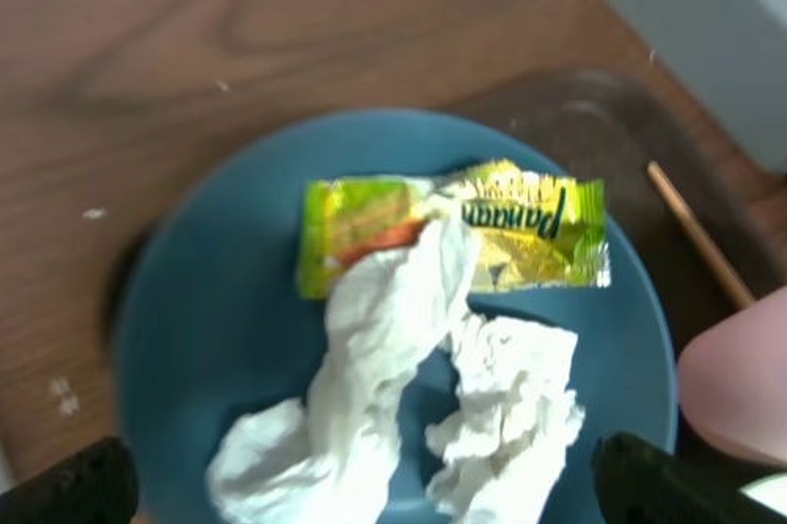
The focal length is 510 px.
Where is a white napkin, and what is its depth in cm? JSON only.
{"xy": [503, 440], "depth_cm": 19.2}
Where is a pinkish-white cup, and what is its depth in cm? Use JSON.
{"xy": [772, 366], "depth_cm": 16.7}
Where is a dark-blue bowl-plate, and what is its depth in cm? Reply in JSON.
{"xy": [220, 331], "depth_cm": 21.7}
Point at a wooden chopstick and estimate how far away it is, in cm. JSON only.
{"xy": [729, 281], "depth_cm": 24.5}
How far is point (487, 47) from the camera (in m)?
0.30
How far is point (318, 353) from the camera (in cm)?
22.6
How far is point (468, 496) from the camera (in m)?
0.17
